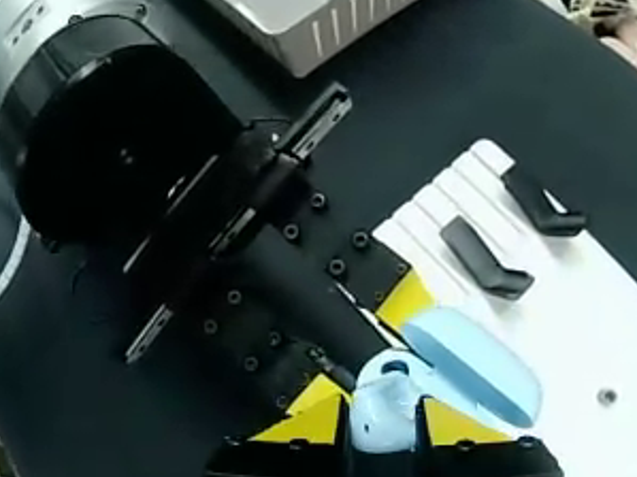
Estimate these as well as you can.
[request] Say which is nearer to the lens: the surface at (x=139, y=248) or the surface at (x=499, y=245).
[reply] the surface at (x=139, y=248)
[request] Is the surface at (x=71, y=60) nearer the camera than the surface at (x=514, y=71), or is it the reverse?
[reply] the surface at (x=71, y=60)
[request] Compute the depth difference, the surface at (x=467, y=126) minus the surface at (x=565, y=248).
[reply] approx. 5.3 cm
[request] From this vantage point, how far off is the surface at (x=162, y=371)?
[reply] approx. 32.6 cm
